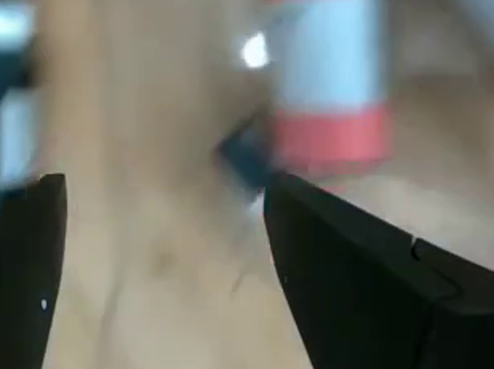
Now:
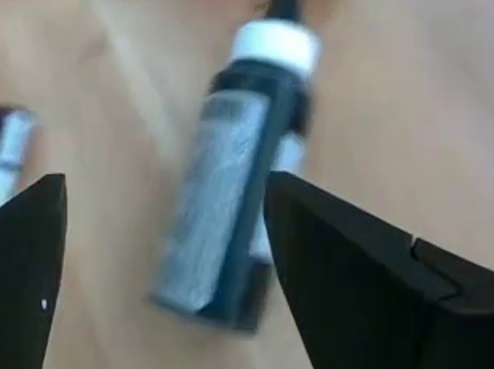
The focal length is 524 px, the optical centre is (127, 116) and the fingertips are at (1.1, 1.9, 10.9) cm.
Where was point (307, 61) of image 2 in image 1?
[21, 29]
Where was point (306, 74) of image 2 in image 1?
[23, 39]
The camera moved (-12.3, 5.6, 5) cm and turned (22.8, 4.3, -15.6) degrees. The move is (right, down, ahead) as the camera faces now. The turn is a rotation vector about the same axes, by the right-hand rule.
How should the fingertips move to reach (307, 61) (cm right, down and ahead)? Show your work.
Match in image 1: (21, 29)
Lens distortion: small
Corrected for the turn = (21, 29) rotated by (-22.8, -4.3, 15.6) degrees = (-22, 206)
Parallax in x = -22 - 307 = -329 px
Pixels from centre = -22 - 127 = -149 px
Depth = (focal length · move right - pixels from centre · move ahead) / parallax = (524 · (-12.3) - (-149) · 5) / (-329) = (-6445.2 - (-745)) / (-329) = -5700.2 / (-329) = 17.3 cm
Right of the camera = (x - centre x) · depth / focal length = (307 - 127) · 17.3 / 524 = 5.9 cm
Down from the camera = (y - centre y) · depth / focal length = (61 - 116) · 17.3 / 524 = -1.8 cm
From the fingertips = (right, down, depth) - fingertips = (5.9, -1.8, 17.3) - (1.1, 1.9, 10.9) = (4.8, -3.7, 6.4) cm
Between the fingers? no
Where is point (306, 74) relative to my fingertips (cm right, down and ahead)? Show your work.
Match in image 1: (23, 39)
Lens distortion: small
Corrected for the turn = (23, 39) rotated by (-22.8, -4.3, 15.6) degrees = (-24, 217)
Parallax in x = -24 - 306 = -330 px
Pixels from centre = -24 - 127 = -151 px
Depth = (focal length · move right - pixels from centre · move ahead) / parallax = (524 · (-12.3) - (-151) · 5) / (-330) = (-6445.2 - (-755)) / (-330) = -5690.2 / (-330) = 17.2 cm
Right of the camera = (x - centre x) · depth / focal length = (306 - 127) · 17.2 / 524 = 5.9 cm
Down from the camera = (y - centre y) · depth / focal length = (74 - 116) · 17.2 / 524 = -1.4 cm
From the fingertips = (right, down, depth) - fingertips = (5.9, -1.4, 17.2) - (1.1, 1.9, 10.9) = (4.8, -3.3, 6.3) cm
Between the fingers? no
